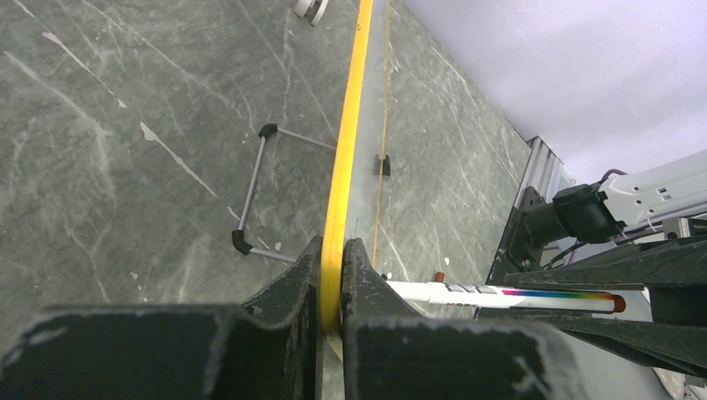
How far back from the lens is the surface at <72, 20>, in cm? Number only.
34.3
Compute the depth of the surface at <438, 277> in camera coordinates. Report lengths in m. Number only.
0.466
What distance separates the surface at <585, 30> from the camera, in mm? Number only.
657
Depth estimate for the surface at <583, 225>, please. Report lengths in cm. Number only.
52.6
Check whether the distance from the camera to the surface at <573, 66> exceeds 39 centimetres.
Yes
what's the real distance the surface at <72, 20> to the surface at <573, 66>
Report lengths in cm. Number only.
79.7
